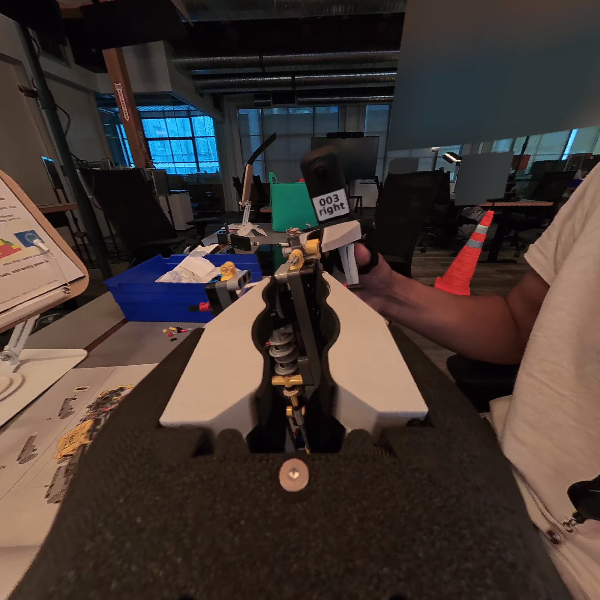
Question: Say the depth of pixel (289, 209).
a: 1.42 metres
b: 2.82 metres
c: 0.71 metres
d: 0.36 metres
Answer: a

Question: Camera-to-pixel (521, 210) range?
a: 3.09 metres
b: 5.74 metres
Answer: a

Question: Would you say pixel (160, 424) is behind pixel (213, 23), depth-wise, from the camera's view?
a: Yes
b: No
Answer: b

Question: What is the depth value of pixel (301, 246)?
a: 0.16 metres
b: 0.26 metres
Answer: a

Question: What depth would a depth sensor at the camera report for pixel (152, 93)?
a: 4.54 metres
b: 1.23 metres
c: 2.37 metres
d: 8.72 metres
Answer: a

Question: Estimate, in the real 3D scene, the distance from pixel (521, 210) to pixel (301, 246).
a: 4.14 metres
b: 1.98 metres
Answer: a

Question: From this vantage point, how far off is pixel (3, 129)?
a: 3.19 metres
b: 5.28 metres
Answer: a

